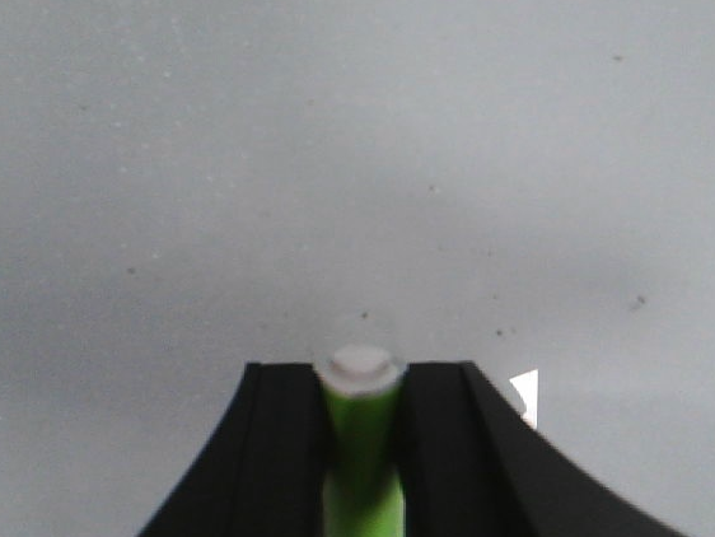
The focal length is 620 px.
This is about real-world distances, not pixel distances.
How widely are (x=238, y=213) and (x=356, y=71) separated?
0.037 metres

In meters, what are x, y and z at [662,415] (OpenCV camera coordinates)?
(0.067, 0.032, 0.140)

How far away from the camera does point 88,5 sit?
0.118m

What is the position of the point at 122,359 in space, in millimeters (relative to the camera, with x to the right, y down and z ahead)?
(-50, 19, 133)

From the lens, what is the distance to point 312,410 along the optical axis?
9.7 centimetres

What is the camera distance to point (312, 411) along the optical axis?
9.7cm

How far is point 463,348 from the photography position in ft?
0.444

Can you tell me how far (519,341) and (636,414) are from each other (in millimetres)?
31

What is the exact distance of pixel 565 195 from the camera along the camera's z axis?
130 mm

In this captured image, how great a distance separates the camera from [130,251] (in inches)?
5.07

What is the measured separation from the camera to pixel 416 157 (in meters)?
0.126

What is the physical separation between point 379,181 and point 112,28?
0.060m

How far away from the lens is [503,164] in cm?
12.7

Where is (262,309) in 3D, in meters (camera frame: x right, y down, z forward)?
(-0.020, 0.009, 0.132)

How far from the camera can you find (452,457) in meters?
0.089

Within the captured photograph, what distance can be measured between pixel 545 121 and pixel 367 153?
0.119ft

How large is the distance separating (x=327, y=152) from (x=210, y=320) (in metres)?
0.043

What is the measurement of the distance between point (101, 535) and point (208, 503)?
78 mm
